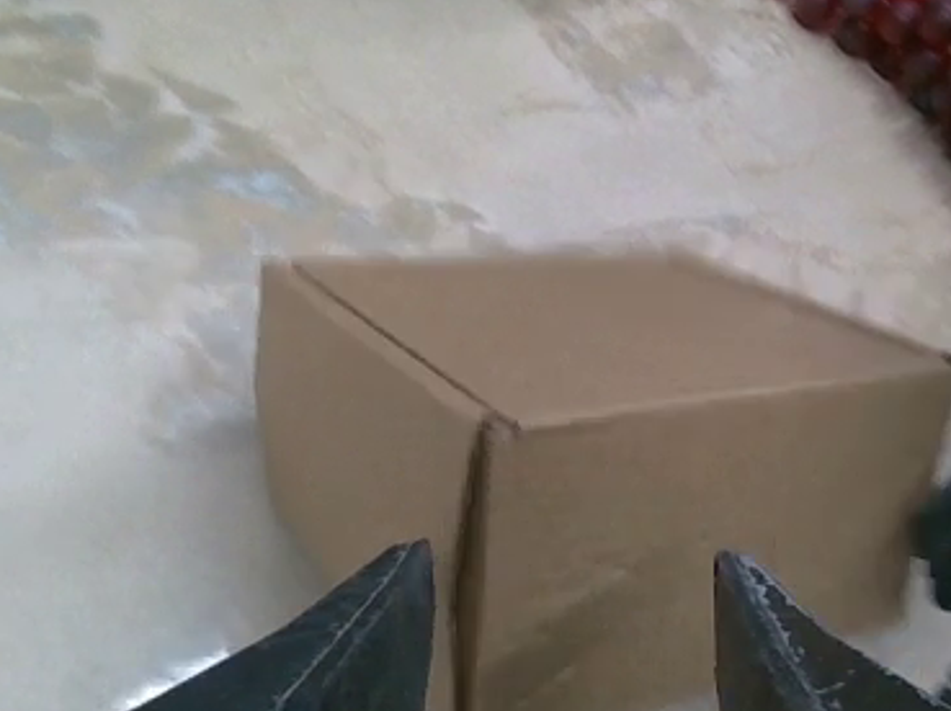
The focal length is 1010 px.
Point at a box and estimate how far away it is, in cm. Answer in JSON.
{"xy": [612, 464], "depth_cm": 16.0}
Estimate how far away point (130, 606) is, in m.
0.215
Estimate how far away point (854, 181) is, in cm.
42.4
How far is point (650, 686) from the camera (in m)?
0.184
